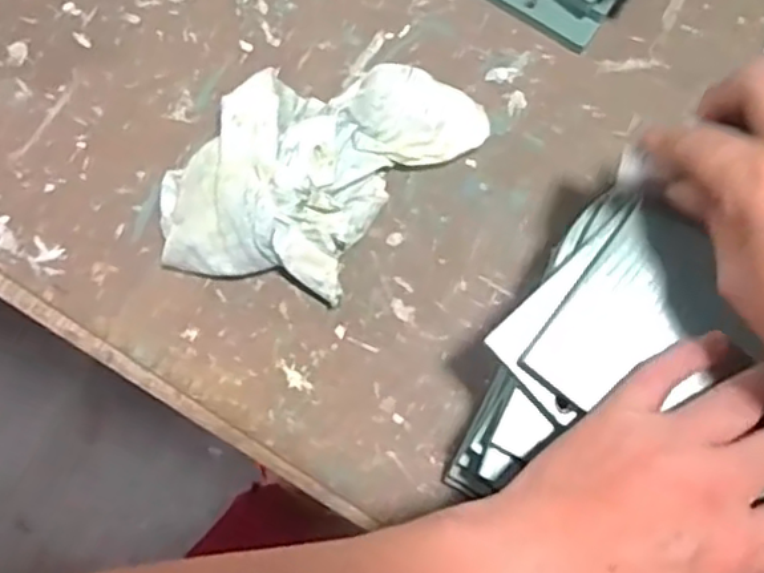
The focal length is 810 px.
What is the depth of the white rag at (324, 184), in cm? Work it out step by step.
Edges: (163, 263), (488, 121)
Real size ≈ 19.9 cm
Size in the image = √((488 − 163)² + (263 − 121)²) = 355 px
Distance = focal length × real size ÷ size in the image = 810 × 19.9 ÷ 355 = 45.4 cm
